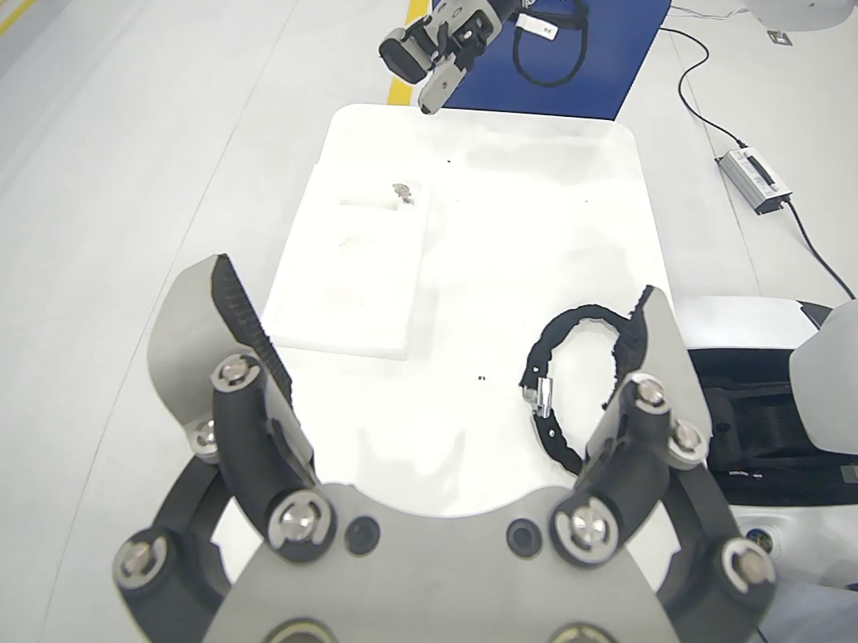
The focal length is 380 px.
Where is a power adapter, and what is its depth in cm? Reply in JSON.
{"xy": [744, 167], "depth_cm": 146.1}
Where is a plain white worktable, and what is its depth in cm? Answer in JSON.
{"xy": [540, 214], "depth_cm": 64.9}
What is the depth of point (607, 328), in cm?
55.2
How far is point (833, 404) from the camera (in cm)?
44.1
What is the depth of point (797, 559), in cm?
60.7
